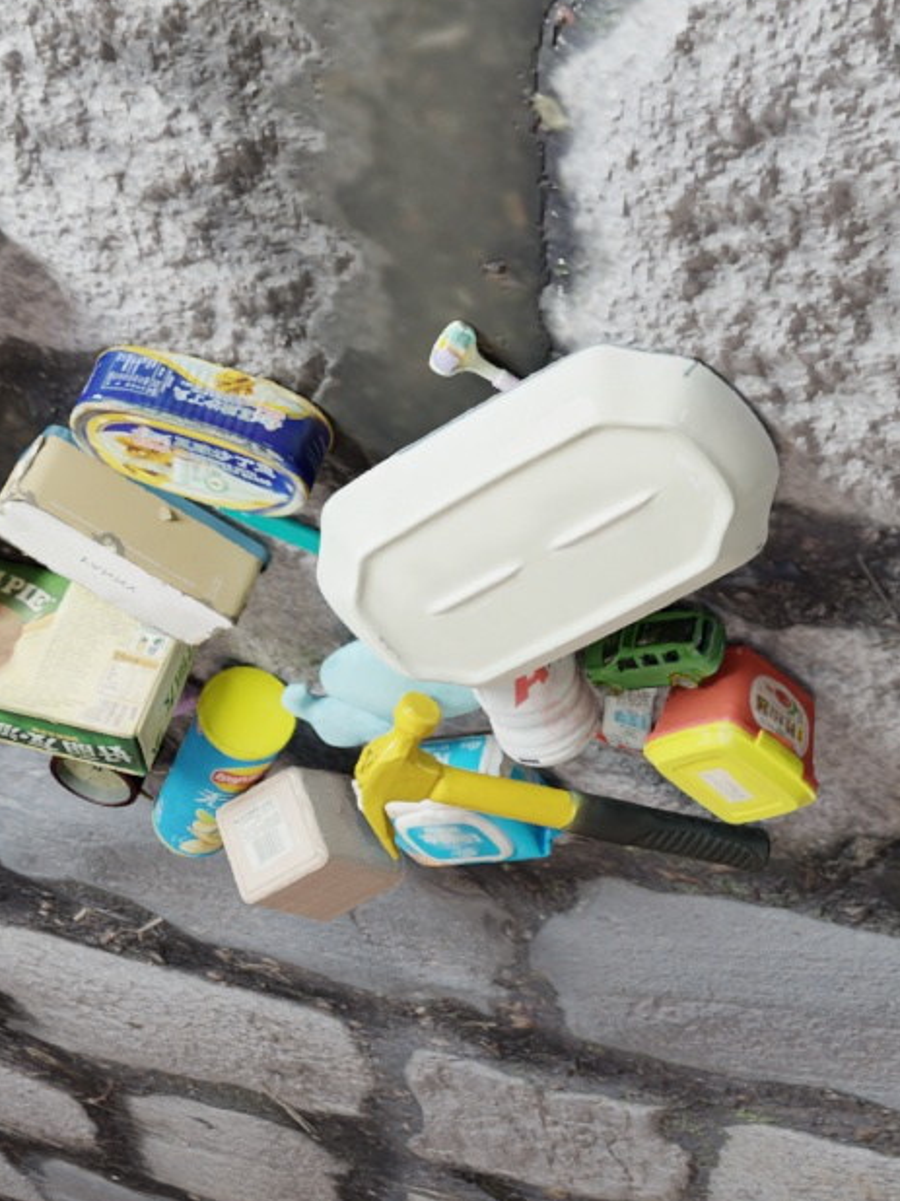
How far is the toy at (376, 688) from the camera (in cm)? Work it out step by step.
Opposite edges: (282, 697), (479, 708)
True size across the line of sight ≈ 13.2 cm
Size in the image = √((479 - 282)² + (708 - 697)²) = 197 px
Focal length ≈ 1780 px
Depth = focal length × true size / size in the image = 1780 × 13.2 / 197 = 119.3 cm
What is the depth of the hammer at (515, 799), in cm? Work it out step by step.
Opposite edges: (394, 713), (766, 862)
True size across the line of sight ≈ 27.0 cm
Size in the image = √((766 - 394)² + (862 - 713)²) = 401 px
Depth = focal length × true size / size in the image = 1780 × 27.0 / 401 = 119.9 cm
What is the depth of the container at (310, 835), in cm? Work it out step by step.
Opposite edges: (266, 777), (347, 913)
True size across the line of sight ≈ 11.7 cm
Size in the image = √((347 - 266)² + (913 - 777)²) = 158 px
Depth = focal length × true size / size in the image = 1780 × 11.7 / 158 = 131.8 cm
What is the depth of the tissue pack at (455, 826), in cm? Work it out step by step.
Opposite edges: (393, 830), (558, 830)
True size across the line of sight ≈ 11.9 cm
Size in the image = 558 - 393 = 165 px
Depth = focal length × true size / size in the image = 1780 × 11.9 / 165 = 128.4 cm
